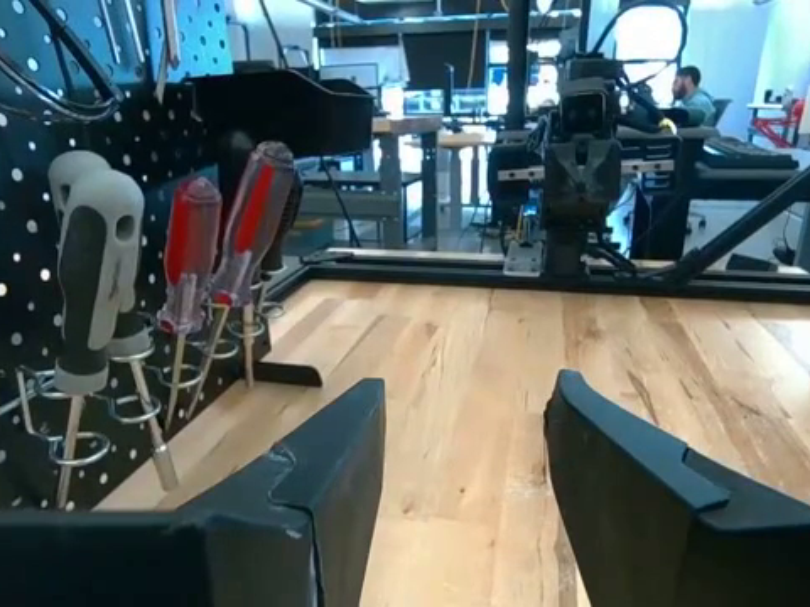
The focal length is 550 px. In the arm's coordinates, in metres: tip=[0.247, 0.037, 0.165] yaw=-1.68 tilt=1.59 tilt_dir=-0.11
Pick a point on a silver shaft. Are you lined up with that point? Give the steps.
Silver shaft: pixel (76, 398)
Where the gripper would land if lowered vertically: below the image
Error right in the image ~ -0.169 m
Error up in the image ~ 0.120 m
Image right, in the arm's axes = (cos(yaw), sin(yaw)) = (cos(-1.68), sin(-1.68)) = (-0.109, -0.994)
Image up, in the arm's axes = (-sin(yaw), cos(yaw)) = (0.994, -0.109)
Move = error right * image right + error up * image up = -0.169 * (-0.109, -0.994) + 0.120 * (0.994, -0.109) = (0.138, 0.155) m
Target = tip + move = (0.247, 0.037) + (0.138, 0.155) = (0.385, 0.192) m
Distance to move = sqrt(0.138**2 + 0.155**2) = 0.208 m
Lined up (within 0.02 m)? 0.208 >= 0.02, so no
